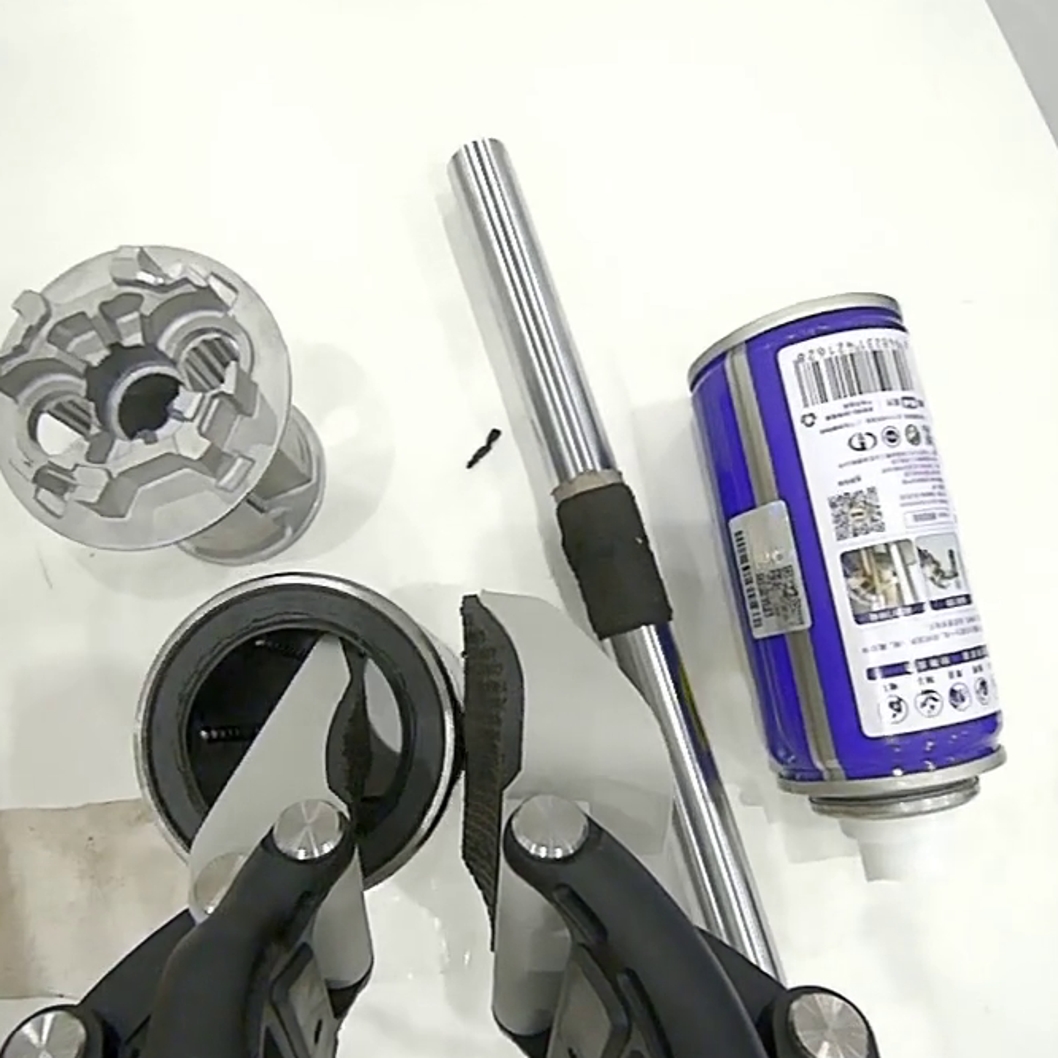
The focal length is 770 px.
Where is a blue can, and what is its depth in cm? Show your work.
Pixel: (852, 544)
Opposite edges: (785, 312), (905, 811)
Span in pixels = √((905 − 785)² + (811 − 312)²) = 513 px
Physical span ≈ 9.6 cm
Distance = focal length × physical span ÷ span in pixels = 770 × 9.6 ÷ 513 = 14.4 cm
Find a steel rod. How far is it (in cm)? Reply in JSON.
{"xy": [542, 351], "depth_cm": 17.3}
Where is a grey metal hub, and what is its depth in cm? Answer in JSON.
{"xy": [137, 405], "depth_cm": 14.7}
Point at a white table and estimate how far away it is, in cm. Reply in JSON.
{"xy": [3, 50], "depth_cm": 20.4}
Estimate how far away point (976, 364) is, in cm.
18.0
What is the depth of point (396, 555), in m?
0.19
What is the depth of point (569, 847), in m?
0.08
